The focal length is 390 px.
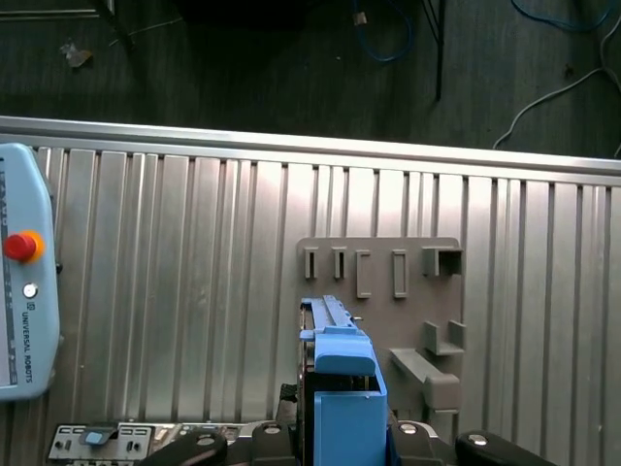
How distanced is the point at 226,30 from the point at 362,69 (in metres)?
0.498

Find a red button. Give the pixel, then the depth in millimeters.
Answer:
(18, 247), 415 millimeters

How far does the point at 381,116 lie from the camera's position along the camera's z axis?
1351 millimetres

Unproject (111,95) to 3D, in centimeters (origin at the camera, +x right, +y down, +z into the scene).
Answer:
(-68.8, -49.1, 131.1)

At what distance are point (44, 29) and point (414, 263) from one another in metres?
1.535

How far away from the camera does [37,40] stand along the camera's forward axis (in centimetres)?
130.9

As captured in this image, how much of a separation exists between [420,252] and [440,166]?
0.119m

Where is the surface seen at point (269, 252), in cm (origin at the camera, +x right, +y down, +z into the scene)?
(-5.3, 1.9, 48.9)

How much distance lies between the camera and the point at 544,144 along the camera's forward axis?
4.519 feet

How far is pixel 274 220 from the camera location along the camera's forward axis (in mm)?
491

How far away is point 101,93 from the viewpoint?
4.297 ft

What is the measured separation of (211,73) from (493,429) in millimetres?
1311

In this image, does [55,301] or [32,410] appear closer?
[55,301]

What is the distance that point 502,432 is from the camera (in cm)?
49.6

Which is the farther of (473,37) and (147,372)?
(473,37)

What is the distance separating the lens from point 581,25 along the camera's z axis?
1.406m

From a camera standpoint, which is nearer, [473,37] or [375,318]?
[375,318]

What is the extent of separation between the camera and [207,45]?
52.58 inches
